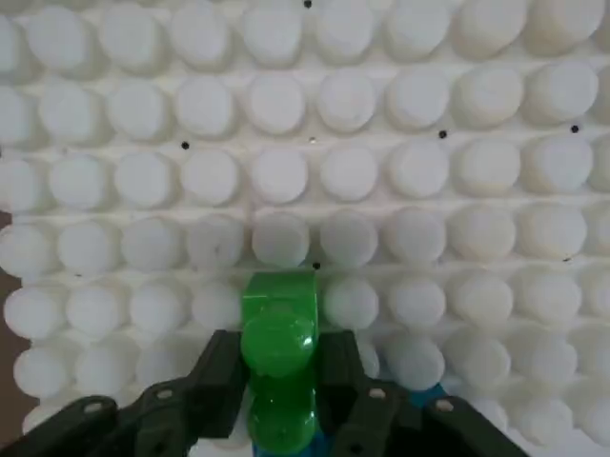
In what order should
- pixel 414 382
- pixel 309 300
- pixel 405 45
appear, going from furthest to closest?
pixel 414 382 > pixel 405 45 > pixel 309 300

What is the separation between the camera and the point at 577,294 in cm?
17.0

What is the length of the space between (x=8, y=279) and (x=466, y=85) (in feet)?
0.86

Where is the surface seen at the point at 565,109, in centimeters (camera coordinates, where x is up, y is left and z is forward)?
(5.3, -11.2, 15.9)

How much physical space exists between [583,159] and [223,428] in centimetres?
18.0

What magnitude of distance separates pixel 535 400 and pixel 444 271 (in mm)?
80

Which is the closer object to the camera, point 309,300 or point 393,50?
point 309,300

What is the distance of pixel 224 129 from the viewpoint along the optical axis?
0.545 feet

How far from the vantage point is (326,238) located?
17.1 centimetres

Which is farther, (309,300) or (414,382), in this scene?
(414,382)

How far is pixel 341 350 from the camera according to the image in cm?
12.8

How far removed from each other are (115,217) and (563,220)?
0.21 meters

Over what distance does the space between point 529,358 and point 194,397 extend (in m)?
0.16

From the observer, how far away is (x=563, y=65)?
0.16 m

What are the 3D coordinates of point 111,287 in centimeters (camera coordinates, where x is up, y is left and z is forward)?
(-2.7, 9.7, 18.1)

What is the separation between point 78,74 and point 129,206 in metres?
0.06

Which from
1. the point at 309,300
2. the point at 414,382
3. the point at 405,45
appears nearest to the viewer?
the point at 309,300

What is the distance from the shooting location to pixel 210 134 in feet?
0.55

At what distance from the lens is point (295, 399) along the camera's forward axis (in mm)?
127

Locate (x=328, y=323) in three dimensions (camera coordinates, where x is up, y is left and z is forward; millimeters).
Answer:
(-44, -10, 178)

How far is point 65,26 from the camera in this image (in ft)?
0.53

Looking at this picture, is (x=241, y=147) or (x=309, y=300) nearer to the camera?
(x=309, y=300)

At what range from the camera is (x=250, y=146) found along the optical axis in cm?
17.0
